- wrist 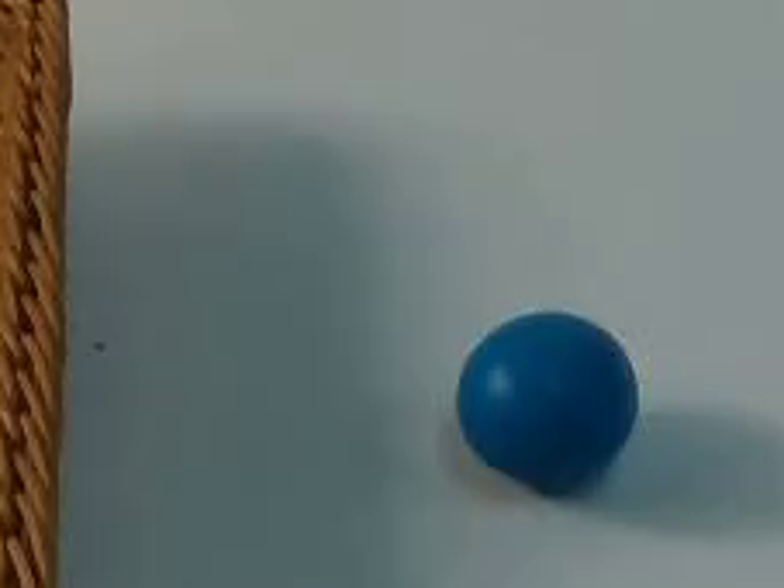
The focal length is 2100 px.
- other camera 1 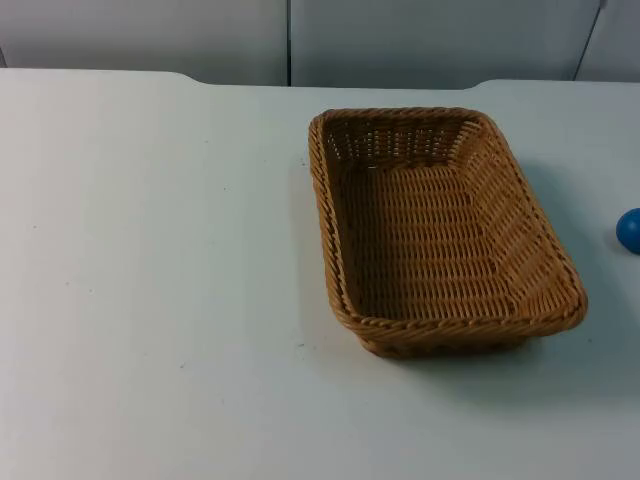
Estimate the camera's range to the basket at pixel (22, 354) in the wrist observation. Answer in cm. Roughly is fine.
47 cm
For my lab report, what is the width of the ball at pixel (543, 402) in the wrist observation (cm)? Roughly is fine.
4 cm
